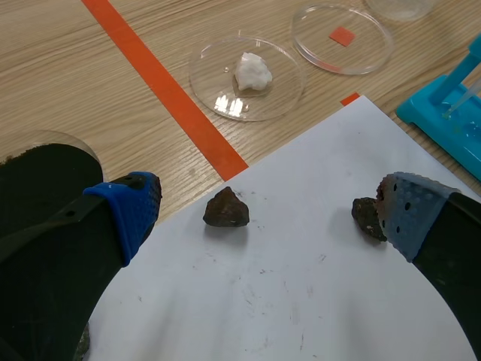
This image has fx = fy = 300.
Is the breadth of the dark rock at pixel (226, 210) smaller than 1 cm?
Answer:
no
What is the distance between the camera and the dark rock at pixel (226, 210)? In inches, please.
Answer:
Approximately 6.4 in.
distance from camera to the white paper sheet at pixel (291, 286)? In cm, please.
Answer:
16.4 cm from the camera.
